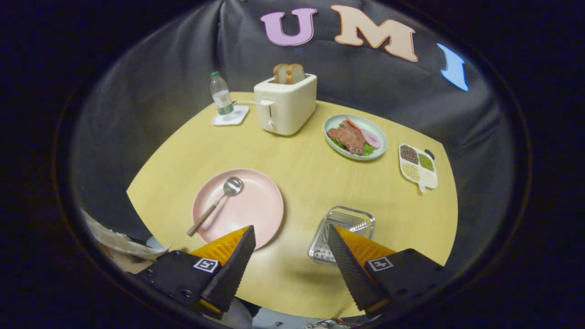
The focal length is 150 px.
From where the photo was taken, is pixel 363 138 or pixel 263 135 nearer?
pixel 363 138

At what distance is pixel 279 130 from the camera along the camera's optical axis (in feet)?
1.38

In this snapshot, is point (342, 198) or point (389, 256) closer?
point (389, 256)

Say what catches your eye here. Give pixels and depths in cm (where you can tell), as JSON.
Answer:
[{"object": "plastic water bottle", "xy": [221, 97]}, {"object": "wire cutlery holder", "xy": [349, 221]}, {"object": "shiny metal spoon", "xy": [216, 203], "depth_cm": 28.6}, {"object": "divided grain dish", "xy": [418, 167], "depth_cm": 34.5}, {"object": "matte pink plate", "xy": [256, 206], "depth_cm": 30.7}, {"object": "boxy cream toaster", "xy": [285, 105], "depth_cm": 34.3}]

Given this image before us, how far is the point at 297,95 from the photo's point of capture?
33.7 centimetres

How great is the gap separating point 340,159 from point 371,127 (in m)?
0.20

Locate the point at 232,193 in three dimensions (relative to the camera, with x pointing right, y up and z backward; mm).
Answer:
(-144, -62, -318)

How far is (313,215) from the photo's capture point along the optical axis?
30.1cm

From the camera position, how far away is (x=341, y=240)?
11.1 cm

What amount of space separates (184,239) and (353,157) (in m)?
0.50

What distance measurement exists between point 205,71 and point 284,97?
73.4 cm

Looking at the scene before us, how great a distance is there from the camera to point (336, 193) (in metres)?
0.33

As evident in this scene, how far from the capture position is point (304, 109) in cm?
41.9

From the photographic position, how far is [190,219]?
28.8 cm

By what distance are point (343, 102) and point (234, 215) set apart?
0.68 m

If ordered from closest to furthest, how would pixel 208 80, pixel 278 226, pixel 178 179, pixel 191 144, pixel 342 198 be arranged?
pixel 278 226 < pixel 342 198 < pixel 178 179 < pixel 191 144 < pixel 208 80

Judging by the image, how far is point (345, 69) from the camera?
47.0 centimetres

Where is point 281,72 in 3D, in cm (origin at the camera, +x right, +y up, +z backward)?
(-4.1, 32.2, -34.0)
